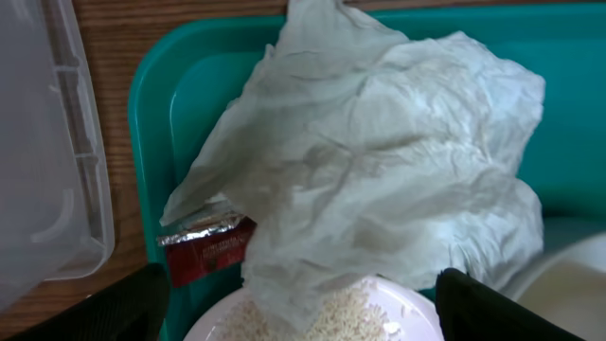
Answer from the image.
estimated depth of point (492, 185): 15 cm
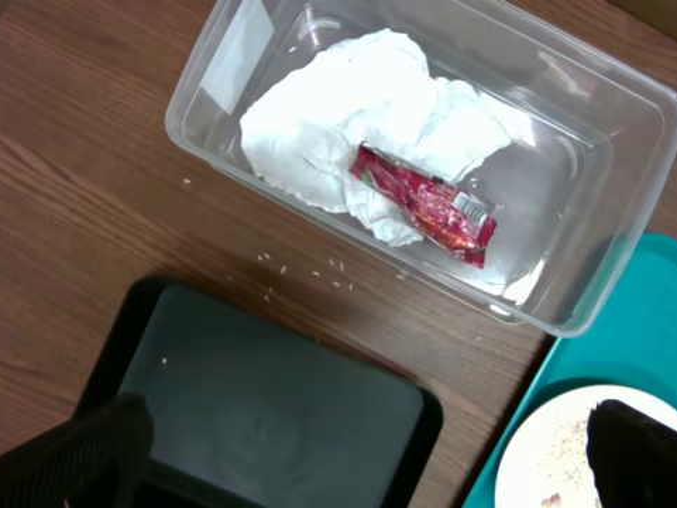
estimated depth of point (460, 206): 38 cm
